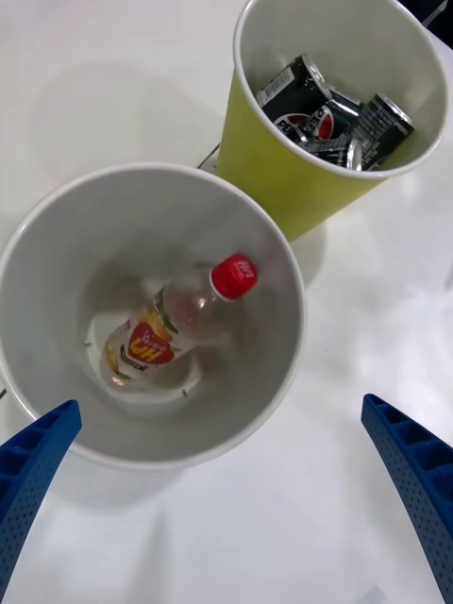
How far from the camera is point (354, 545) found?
1.514ft

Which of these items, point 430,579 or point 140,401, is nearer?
point 140,401

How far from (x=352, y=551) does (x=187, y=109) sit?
0.636 meters

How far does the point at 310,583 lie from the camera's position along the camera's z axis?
0.441 meters

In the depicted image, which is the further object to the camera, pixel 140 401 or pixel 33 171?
pixel 33 171

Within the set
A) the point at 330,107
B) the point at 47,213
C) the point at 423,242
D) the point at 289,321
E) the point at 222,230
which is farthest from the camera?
the point at 423,242

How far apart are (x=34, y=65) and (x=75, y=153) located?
0.139 meters

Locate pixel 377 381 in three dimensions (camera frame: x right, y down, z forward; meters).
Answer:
(0.212, 0.109, 0.515)

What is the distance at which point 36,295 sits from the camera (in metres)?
0.301

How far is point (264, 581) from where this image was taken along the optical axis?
431mm

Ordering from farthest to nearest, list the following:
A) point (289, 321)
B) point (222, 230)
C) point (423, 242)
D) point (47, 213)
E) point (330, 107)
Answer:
point (423, 242) → point (330, 107) → point (222, 230) → point (289, 321) → point (47, 213)

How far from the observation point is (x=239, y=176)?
15.78 inches

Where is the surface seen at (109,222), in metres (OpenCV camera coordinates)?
(-0.100, -0.071, 0.322)

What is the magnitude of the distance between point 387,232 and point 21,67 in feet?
1.867

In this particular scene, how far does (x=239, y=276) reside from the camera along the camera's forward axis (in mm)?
303

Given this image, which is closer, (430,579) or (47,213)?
(47,213)

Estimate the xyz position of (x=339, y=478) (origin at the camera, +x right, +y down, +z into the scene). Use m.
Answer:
(0.147, 0.226, 0.474)

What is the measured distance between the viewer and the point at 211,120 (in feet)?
1.784

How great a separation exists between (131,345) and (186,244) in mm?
111

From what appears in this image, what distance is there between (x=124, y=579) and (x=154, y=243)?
0.366m

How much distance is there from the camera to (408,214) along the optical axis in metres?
0.586

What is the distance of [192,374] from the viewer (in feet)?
1.427

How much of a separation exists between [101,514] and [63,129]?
48.0cm
